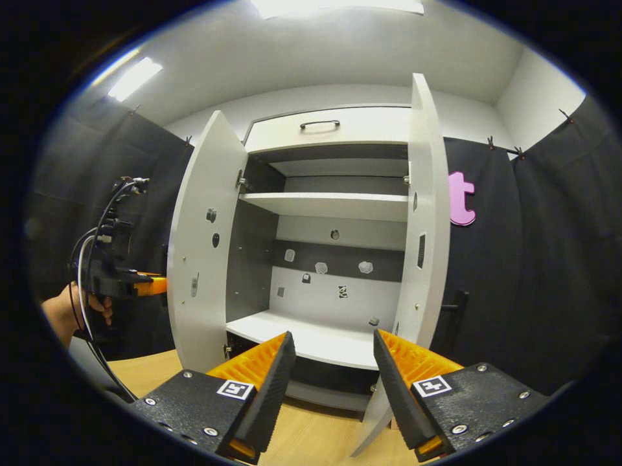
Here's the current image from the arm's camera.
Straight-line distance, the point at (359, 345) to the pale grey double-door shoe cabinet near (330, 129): 789 millimeters.
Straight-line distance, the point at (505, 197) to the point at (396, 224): 660 millimeters.
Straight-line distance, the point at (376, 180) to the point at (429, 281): 671 millimeters.
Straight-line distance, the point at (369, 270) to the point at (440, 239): 619 millimeters.
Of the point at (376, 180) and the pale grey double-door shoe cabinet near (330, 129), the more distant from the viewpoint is the point at (376, 180).
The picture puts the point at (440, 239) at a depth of 159 millimeters.
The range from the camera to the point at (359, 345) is 589 millimeters.
